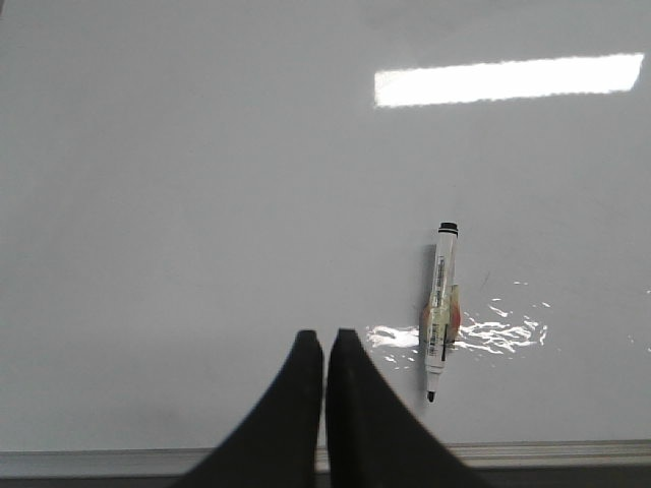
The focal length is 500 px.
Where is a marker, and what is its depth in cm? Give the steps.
Location: (439, 305)
Edge pixels: (430, 402), (447, 222)
Size in pixels = √((447 − 430)² + (402 − 222)²) = 181 px
Physical size ≈ 13.7 cm
Depth = focal length × physical size ÷ size in pixels = 500 × 13.7 ÷ 181 = 37.8 cm
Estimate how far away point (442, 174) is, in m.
0.44
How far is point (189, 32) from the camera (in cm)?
47.8
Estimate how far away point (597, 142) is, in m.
0.45
